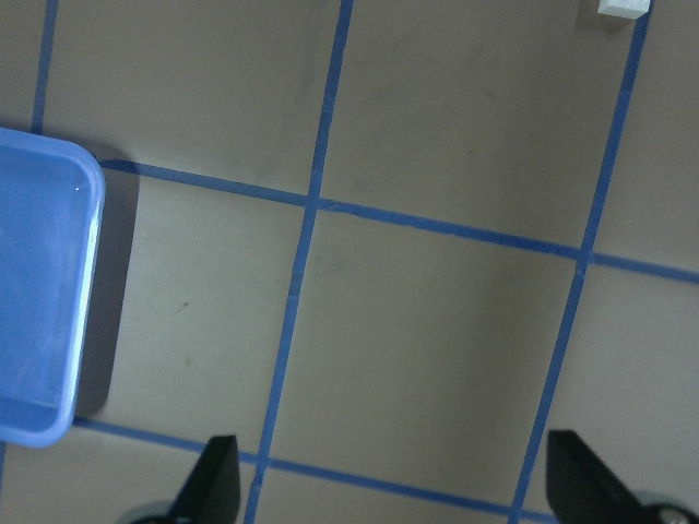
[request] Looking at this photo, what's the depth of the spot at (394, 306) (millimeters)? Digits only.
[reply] 448
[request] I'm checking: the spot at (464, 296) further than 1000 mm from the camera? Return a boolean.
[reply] False
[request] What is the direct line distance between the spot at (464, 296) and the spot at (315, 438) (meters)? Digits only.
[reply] 0.188
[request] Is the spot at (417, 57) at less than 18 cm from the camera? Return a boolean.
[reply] False
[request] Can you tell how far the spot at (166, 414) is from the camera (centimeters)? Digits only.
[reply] 46.9
